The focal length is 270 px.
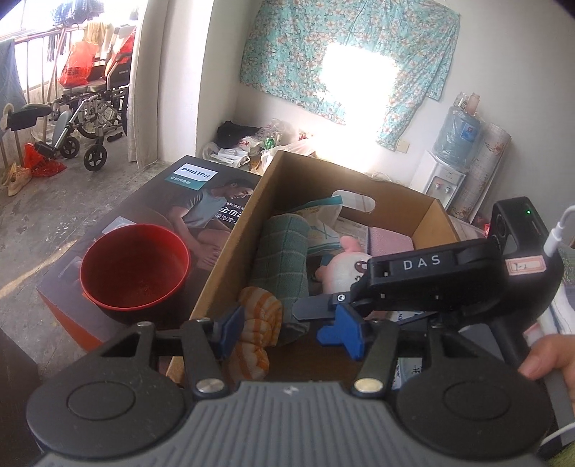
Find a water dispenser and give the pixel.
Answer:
[446,168]

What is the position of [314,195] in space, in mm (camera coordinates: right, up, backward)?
(43, 88, -466)

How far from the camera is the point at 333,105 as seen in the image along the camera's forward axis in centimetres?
166.2

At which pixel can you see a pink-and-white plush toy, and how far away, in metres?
(345, 266), 0.307 metres

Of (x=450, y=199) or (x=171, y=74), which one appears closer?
(x=171, y=74)

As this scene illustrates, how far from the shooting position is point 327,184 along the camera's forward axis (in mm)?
453

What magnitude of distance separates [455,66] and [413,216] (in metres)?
1.703

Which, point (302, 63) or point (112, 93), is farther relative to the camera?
point (302, 63)

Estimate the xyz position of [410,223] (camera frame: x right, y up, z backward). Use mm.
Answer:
(220, 41, -458)

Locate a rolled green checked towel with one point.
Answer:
(284, 251)

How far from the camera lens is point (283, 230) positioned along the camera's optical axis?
34.4 centimetres

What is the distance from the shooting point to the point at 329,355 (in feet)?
0.974

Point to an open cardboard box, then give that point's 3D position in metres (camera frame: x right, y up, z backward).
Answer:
(230, 247), at (-0.053, -0.001, -0.233)

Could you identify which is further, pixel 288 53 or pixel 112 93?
pixel 288 53

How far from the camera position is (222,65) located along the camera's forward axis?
51.91 inches

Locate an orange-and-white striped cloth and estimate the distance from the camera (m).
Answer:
(257,323), 0.249 m

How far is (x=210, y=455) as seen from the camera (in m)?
0.038

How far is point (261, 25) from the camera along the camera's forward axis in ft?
4.404

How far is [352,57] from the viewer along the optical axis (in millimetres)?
1420

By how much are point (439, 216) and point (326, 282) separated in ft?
0.782

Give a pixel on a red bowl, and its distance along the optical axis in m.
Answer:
(137, 266), 0.359 m

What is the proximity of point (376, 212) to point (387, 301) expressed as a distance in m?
0.354

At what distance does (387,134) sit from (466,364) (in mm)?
1956
